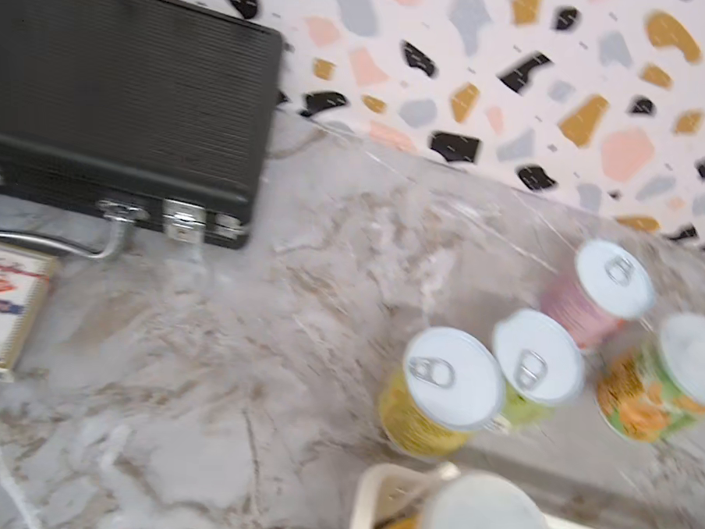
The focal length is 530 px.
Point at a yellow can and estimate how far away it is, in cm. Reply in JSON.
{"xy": [444, 388], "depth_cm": 36.3}
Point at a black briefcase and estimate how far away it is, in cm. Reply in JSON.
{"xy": [23, 79], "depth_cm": 38.8}
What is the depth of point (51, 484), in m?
0.33
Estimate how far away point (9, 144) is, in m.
0.36
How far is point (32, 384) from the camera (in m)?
0.35
